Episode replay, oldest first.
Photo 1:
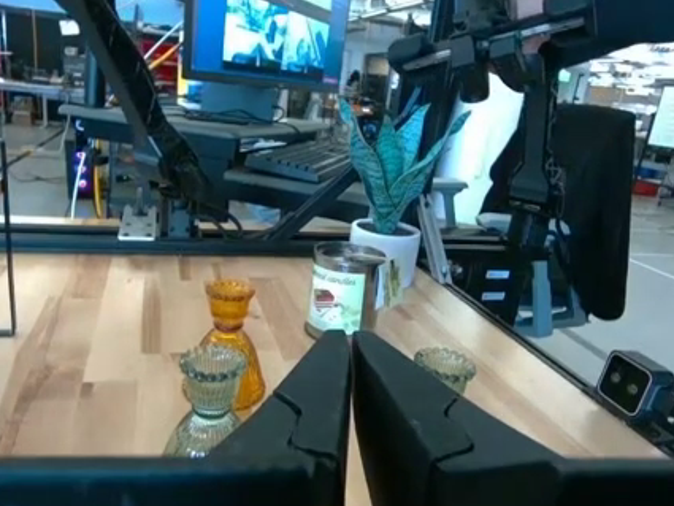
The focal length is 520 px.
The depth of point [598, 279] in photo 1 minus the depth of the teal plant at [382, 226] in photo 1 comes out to twenty inches.
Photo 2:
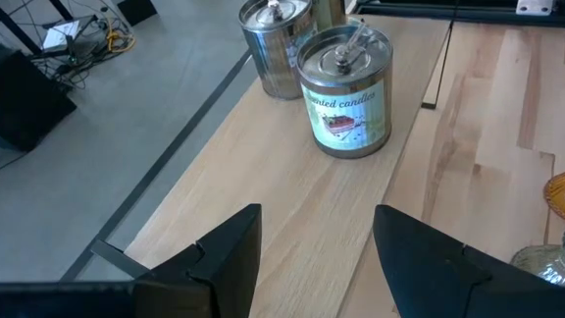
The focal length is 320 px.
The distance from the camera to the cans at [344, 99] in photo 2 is ten inches.
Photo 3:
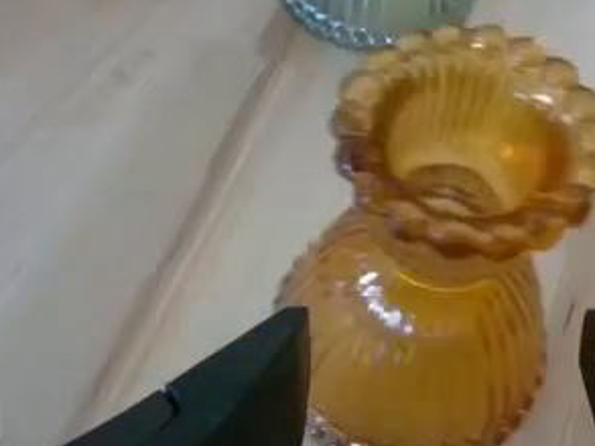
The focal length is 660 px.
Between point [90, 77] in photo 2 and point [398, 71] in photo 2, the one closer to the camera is point [398, 71] in photo 2.
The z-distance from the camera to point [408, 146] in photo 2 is nineteen inches.
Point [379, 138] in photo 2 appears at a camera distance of eleven inches.
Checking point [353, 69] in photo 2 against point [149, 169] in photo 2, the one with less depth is point [353, 69] in photo 2.
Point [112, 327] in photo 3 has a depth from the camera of seven inches.
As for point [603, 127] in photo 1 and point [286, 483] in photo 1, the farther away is point [603, 127] in photo 1.
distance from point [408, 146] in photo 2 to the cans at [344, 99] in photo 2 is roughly eleven inches
